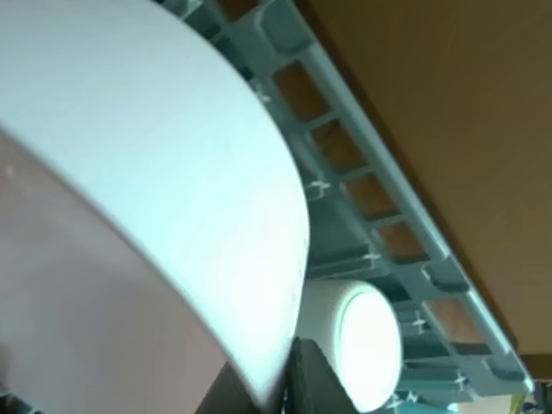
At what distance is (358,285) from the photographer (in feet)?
0.758

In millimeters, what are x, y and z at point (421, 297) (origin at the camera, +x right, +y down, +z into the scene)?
(100, 62, 342)

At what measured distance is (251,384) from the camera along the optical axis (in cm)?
7.3

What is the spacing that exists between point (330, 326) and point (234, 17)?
17.0 centimetres

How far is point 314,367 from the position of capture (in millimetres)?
80

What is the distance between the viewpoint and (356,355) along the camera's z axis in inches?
8.52

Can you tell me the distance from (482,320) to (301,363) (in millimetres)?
297

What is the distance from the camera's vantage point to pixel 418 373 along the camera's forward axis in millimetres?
385

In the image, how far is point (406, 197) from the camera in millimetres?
293

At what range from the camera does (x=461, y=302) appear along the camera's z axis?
334 millimetres

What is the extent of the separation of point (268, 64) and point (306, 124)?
41 millimetres

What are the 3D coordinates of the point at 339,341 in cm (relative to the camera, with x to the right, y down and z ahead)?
(2.7, 5.7, 21.3)

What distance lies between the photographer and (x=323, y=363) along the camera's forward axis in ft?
0.269

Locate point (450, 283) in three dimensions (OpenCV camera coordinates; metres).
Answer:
(0.117, 0.051, 0.333)

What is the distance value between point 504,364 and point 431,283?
0.294ft

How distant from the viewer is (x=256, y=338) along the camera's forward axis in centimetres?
7.7
